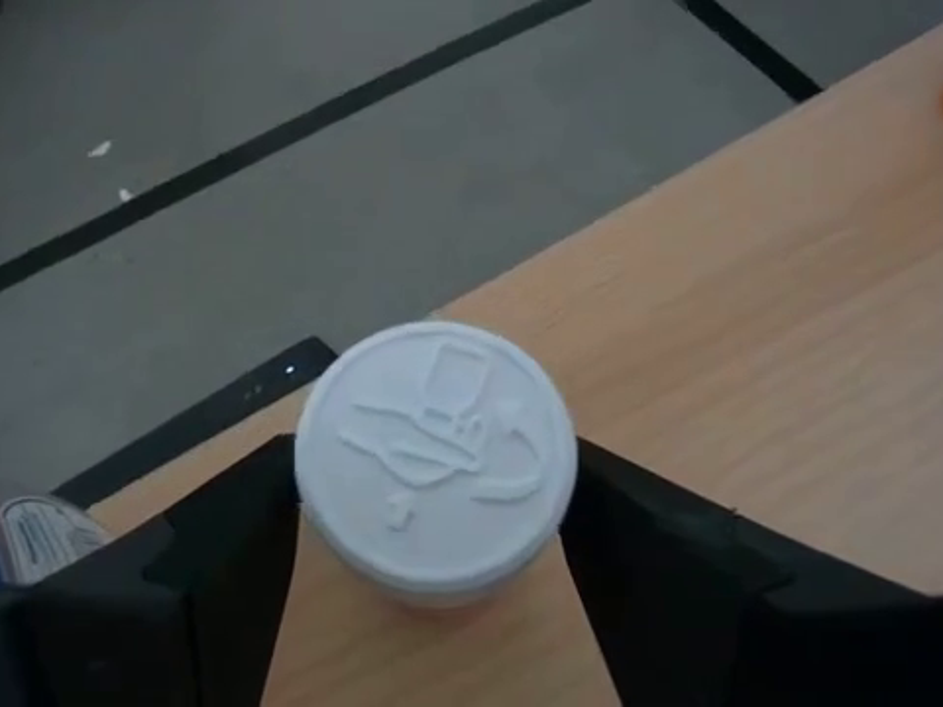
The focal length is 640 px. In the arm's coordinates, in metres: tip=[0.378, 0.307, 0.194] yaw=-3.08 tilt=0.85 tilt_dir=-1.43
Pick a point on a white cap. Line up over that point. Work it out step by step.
White cap: at (437, 450)
Spot straight below the gripper: (436, 470)
Error right in the image ≈ 0.001 m
Error up in the image ≈ -0.004 m
Image right, in the arm's axes = (cos(yaw), sin(yaw)) = (cos(-3.08), sin(-3.08)) = (-0.998, -0.062)
Image up, in the arm's axes = (-sin(yaw), cos(yaw)) = (0.062, -0.998)
Move = error right * image right + error up * image up = 0.001 * (-0.998, -0.062) + (-0.004) * (0.062, -0.998) = (-0.001, 0.004) m
Goal = tip + move = (0.378, 0.307) + (-0.001, 0.004) = (0.377, 0.311) m
Distance to move = sqrt((-0.001)^2 + 0.004^2) = 0.004 m
Lined up before the move (within 0.02 m)? 0.004 < 0.02, so yes
